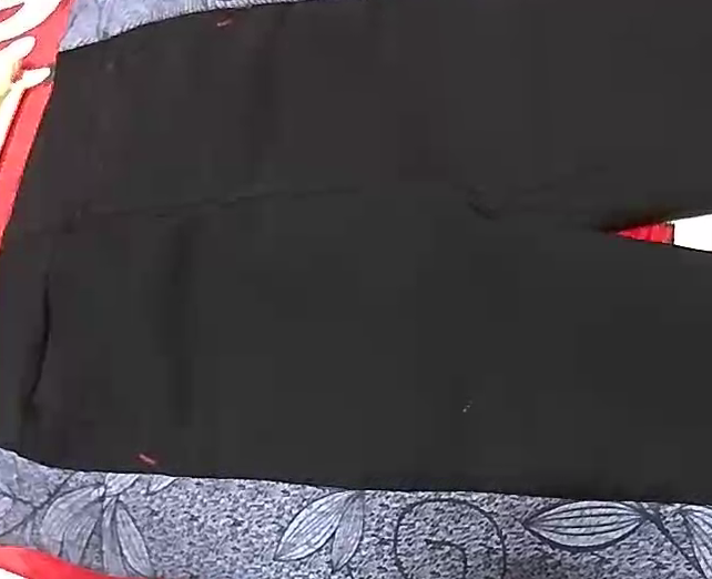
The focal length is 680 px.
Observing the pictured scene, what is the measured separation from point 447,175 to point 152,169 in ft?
0.550

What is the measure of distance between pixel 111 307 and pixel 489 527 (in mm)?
222

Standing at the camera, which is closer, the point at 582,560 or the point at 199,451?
the point at 582,560

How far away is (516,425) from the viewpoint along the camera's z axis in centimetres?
27.9

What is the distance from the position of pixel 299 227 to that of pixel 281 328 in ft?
0.164

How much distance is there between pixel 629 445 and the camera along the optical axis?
26.0 centimetres

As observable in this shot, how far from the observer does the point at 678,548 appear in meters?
0.246

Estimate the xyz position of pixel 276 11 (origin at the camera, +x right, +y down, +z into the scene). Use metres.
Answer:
(-0.055, -0.168, 0.392)

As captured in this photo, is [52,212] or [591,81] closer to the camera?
[591,81]

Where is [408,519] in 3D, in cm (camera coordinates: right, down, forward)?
(2.2, 10.0, 28.8)

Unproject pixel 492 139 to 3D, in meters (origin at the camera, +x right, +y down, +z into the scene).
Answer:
(0.062, -0.073, 0.319)

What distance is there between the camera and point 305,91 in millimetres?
364

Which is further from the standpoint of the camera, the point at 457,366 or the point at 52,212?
the point at 52,212

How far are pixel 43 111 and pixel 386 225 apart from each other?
276 millimetres

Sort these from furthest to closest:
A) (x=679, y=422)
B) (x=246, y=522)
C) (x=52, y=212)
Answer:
(x=52, y=212) > (x=246, y=522) > (x=679, y=422)

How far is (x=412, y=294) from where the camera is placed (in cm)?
30.7

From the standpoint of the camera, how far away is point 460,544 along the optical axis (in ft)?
0.921

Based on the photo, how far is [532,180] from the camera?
1.002ft

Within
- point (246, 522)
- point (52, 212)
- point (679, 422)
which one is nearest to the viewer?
point (679, 422)

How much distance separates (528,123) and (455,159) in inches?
1.52

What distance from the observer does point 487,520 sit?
27.8cm

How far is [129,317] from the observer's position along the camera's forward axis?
0.346 m

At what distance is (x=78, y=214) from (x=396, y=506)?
9.75 inches
